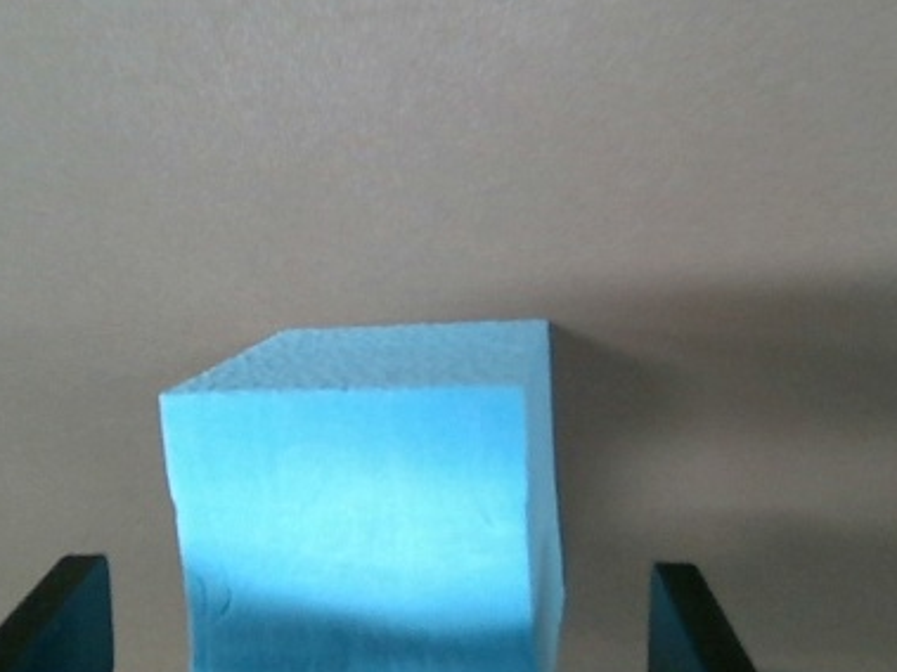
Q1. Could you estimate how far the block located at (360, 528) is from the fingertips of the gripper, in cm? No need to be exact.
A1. 4 centimetres.

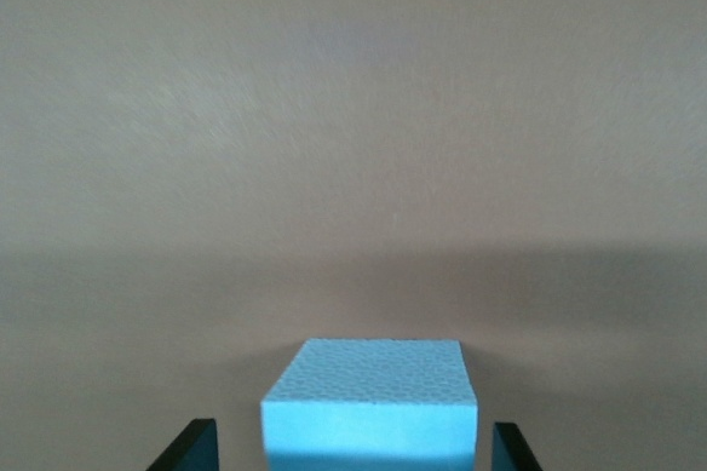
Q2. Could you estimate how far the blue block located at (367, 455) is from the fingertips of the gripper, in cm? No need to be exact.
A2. 3 centimetres.

